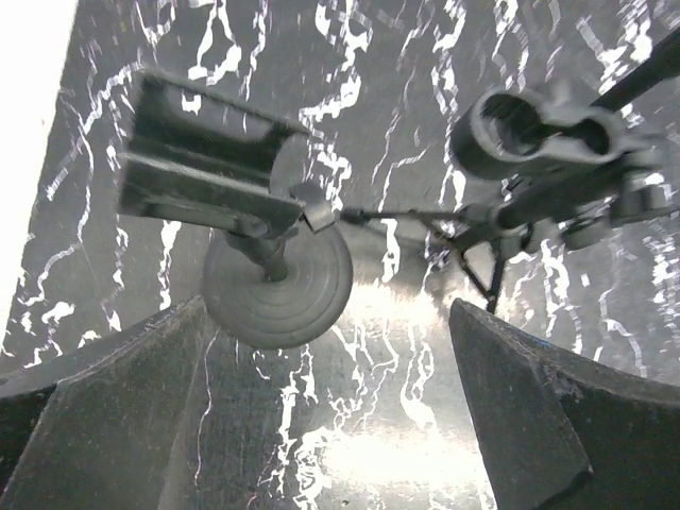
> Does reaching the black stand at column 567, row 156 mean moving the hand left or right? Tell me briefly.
Easy: right.
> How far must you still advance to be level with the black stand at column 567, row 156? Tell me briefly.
Something like 3.5 cm.
